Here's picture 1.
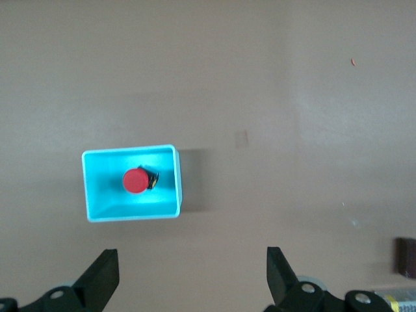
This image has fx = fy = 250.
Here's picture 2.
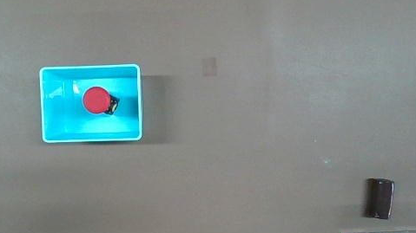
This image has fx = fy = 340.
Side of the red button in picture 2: left.
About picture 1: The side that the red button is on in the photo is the left.
